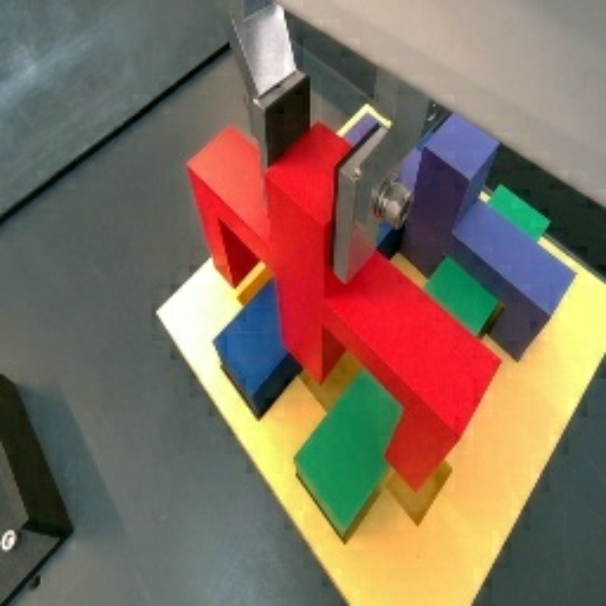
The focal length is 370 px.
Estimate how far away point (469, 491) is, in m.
0.205
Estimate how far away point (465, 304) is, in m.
0.219
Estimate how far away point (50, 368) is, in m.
0.314
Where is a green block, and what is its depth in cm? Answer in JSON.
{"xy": [342, 465], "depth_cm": 18.9}
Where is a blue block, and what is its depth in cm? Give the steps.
Position in the image: (252, 351)
Endpoints: (221, 361), (280, 343)
Size in pixels = √((280 − 221)² + (361 − 343)²) = 62 px
Real size ≈ 3.5 cm
Distance from the camera = focal length × real size ÷ size in pixels = 370 × 3.5 ÷ 62 = 20.9 cm
